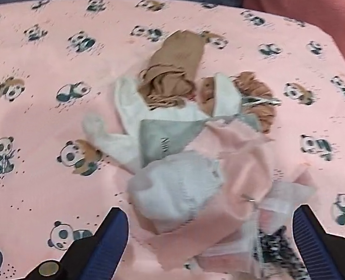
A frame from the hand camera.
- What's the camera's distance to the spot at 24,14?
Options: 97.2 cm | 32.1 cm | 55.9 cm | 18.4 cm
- 32.1 cm
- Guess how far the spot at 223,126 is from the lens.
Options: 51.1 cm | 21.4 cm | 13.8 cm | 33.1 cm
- 21.4 cm
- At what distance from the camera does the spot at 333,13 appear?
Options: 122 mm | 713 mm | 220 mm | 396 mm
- 396 mm
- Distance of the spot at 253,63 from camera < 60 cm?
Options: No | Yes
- Yes
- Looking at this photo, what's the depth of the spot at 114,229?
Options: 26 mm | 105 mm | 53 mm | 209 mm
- 105 mm
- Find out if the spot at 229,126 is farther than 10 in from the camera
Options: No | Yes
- No
